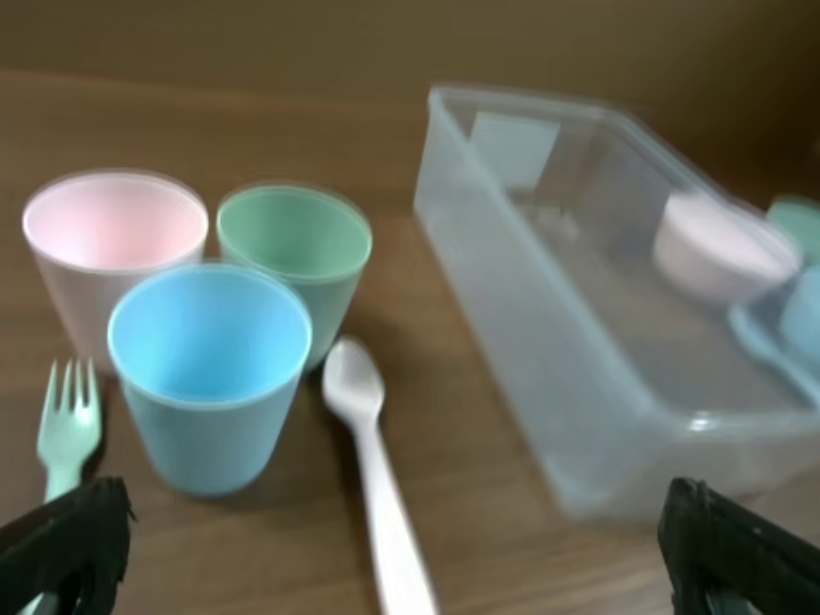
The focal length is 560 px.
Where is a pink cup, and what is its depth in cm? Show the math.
Pixel: (117, 222)
Edges: (55, 303), (158, 176)
Span in the image = sqrt((158 - 55)^2 + (303 - 176)^2) = 164 px
Real span ≈ 7.8 cm
Distance = focal length * real span / span in the image = 560 * 7.8 / 164 = 26.6 cm
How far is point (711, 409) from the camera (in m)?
0.37
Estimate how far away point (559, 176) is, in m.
0.50
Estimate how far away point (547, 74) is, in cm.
68.9
